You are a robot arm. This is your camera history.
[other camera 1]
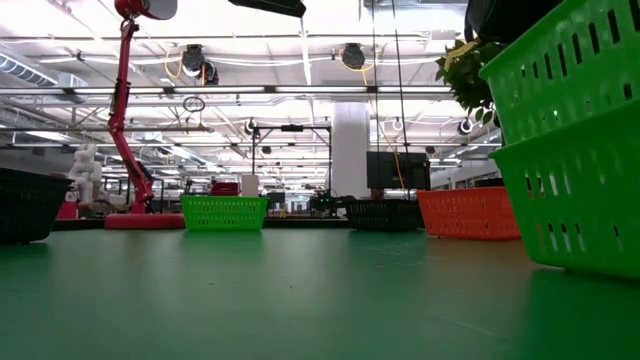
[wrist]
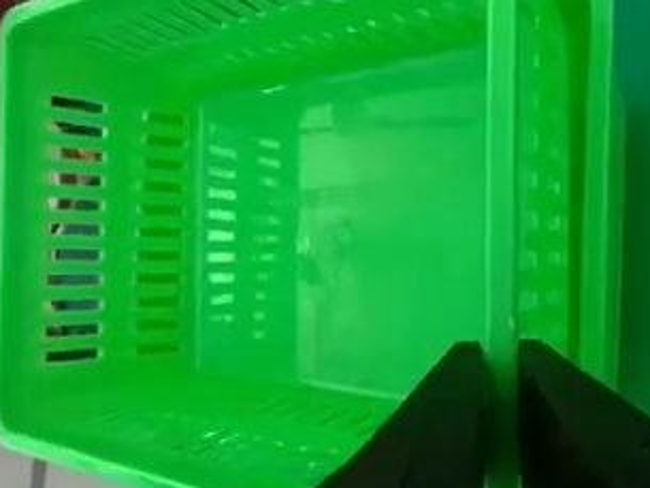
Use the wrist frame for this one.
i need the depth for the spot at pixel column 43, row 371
0.208 m
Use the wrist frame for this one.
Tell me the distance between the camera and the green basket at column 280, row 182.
0.215 m
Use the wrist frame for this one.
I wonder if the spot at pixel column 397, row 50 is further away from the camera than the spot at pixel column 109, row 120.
no
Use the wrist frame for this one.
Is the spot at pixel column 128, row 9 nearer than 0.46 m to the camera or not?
yes
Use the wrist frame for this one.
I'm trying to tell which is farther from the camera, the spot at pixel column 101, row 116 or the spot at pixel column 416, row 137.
the spot at pixel column 101, row 116
